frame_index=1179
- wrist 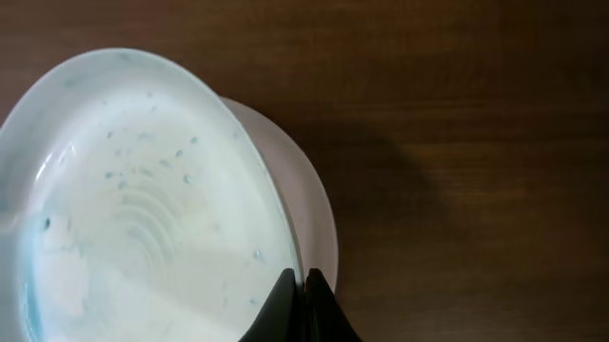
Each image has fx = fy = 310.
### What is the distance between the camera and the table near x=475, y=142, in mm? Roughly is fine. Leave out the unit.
196

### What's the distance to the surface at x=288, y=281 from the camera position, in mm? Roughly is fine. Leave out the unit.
81

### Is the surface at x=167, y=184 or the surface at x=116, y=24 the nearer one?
surface at x=167, y=184

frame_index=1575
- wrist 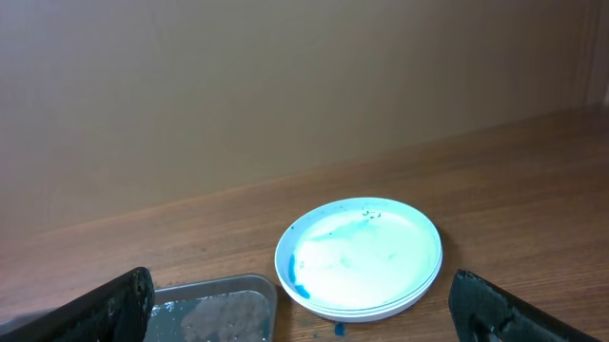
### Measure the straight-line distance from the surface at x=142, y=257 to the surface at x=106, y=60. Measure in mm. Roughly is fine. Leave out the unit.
347

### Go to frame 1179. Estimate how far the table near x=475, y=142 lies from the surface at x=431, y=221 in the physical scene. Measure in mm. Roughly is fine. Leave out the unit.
59

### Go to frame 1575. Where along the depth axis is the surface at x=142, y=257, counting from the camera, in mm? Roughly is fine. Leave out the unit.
489

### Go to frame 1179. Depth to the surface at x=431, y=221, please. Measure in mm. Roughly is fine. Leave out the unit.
189

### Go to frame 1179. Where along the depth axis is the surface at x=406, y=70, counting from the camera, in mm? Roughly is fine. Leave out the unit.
204

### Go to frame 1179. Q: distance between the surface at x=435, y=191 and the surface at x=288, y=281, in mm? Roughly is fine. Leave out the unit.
142

